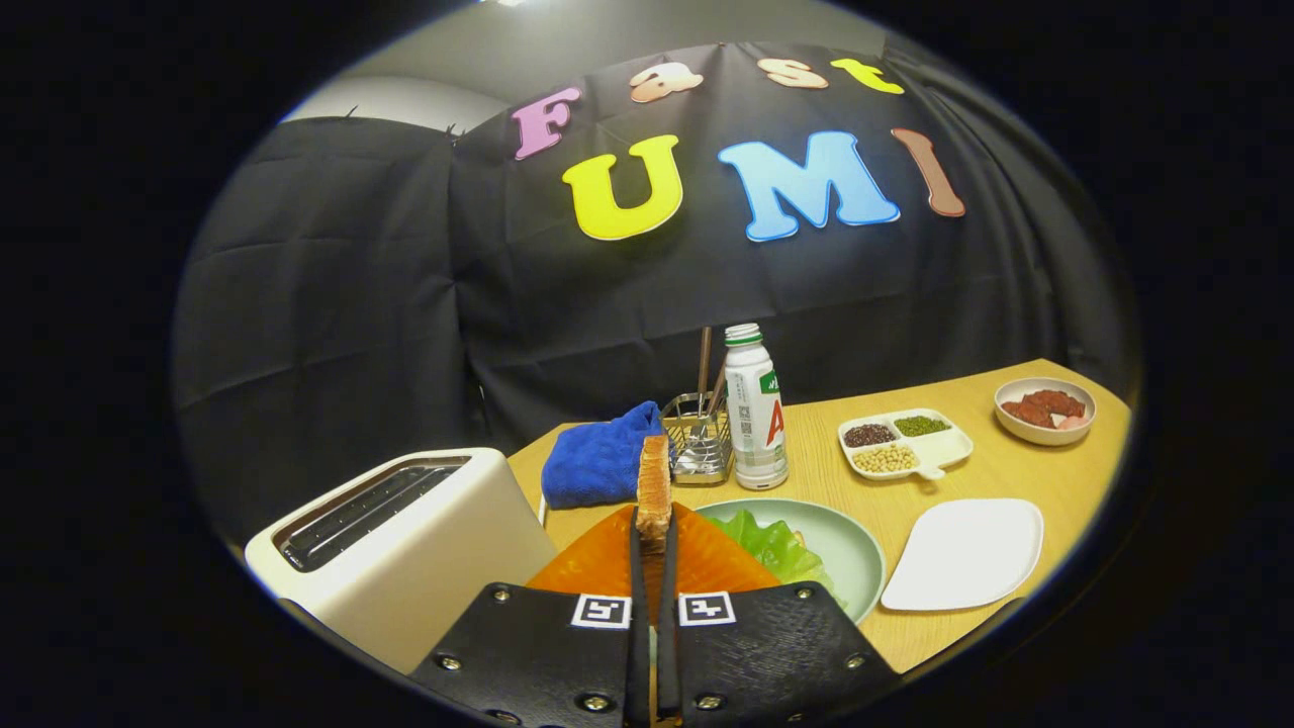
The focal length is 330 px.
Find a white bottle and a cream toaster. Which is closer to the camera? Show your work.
White bottle: at (755, 411), depth ~ 33.0 cm
Cream toaster: at (403, 541), depth ~ 9.3 cm
Comparison: 9.3 < 33.0
Closer to the camera: cream toaster
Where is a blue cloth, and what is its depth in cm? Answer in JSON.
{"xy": [598, 460], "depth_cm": 40.9}
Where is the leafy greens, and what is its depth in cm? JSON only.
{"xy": [770, 545], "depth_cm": 22.0}
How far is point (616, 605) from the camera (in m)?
0.06
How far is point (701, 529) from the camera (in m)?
0.11
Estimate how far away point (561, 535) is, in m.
0.33
